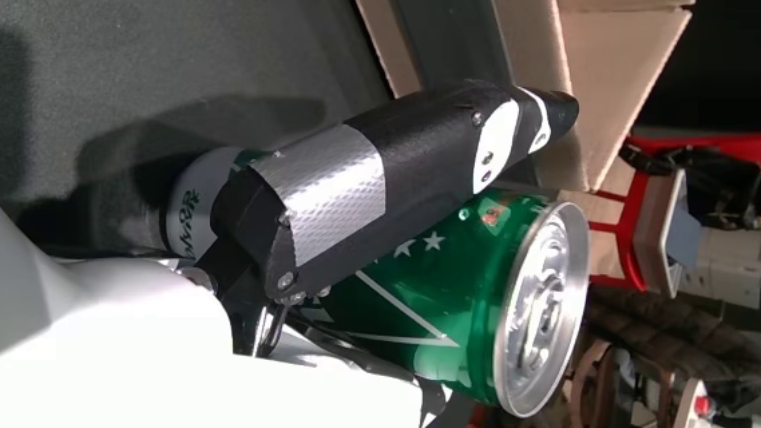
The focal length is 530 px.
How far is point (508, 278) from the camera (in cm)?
11.1
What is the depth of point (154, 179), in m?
0.182
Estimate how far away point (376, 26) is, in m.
0.243
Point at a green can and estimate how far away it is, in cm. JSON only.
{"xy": [472, 305], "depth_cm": 11.2}
